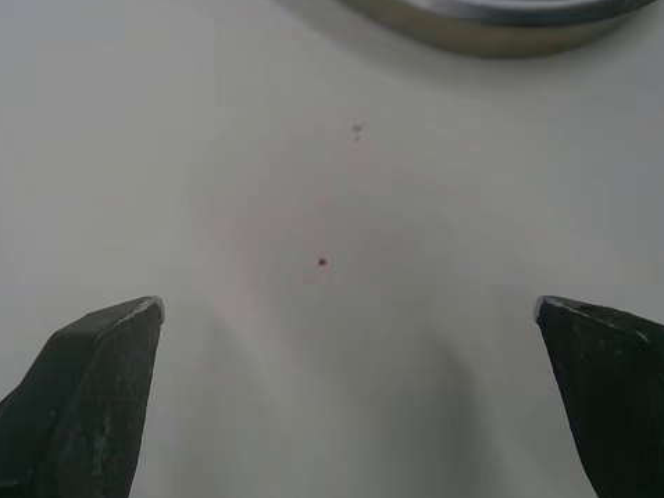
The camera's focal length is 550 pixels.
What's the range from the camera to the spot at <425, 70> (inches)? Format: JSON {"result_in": 6.2}
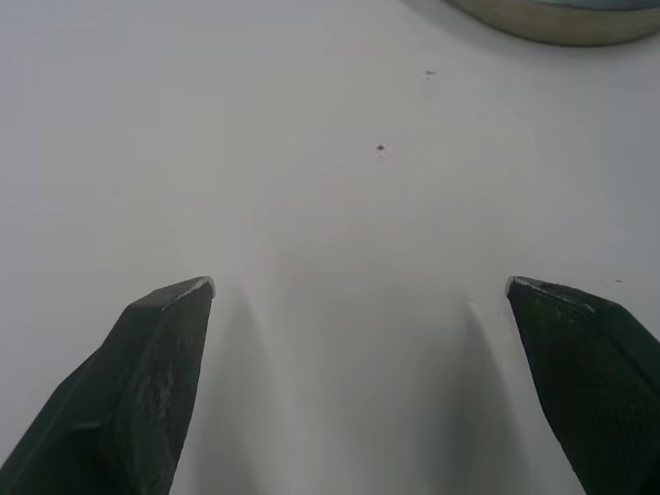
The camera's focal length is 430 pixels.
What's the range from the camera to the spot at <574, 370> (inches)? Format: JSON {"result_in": 3.0}
